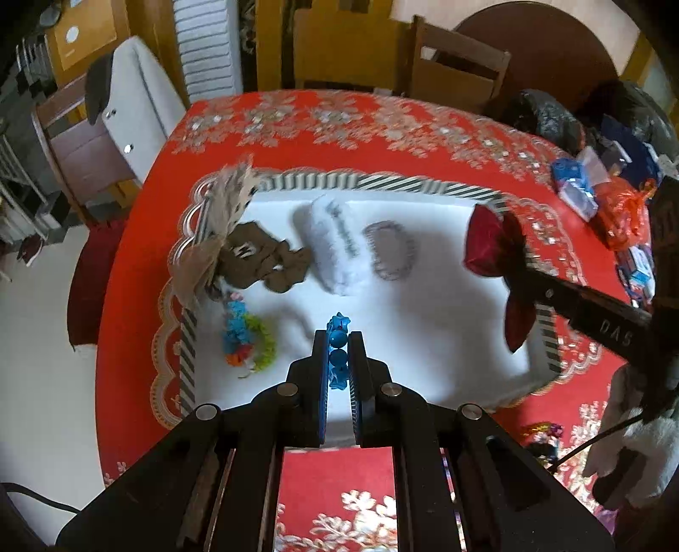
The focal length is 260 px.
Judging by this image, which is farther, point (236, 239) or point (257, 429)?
point (236, 239)

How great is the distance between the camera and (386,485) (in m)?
0.158

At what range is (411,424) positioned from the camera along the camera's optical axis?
61 mm

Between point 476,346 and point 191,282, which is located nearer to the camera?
point 191,282

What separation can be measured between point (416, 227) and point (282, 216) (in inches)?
5.44

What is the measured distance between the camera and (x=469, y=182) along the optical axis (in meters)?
0.321

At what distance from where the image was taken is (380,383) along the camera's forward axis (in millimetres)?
84

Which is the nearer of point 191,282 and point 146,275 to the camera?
point 191,282

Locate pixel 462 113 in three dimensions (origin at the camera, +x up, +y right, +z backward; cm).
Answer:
(35.6, 27.3, -43.7)

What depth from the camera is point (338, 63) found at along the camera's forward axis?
2.076ft

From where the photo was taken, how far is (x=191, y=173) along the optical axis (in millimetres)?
274

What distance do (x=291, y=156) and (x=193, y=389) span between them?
276 mm

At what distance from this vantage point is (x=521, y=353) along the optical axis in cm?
21.5

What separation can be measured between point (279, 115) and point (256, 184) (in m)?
0.241

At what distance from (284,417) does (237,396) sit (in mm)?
131

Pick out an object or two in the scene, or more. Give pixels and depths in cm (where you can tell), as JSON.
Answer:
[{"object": "blue bead bracelet", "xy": [338, 353]}, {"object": "white tray", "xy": [424, 336], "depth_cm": 21.5}, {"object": "grey bead bracelet", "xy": [390, 250]}, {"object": "white fluffy band", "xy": [335, 246]}, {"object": "colourful bracelet", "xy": [246, 339]}]

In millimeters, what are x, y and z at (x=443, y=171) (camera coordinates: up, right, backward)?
(148, 149, -321)

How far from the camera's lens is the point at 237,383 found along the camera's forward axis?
0.181 metres
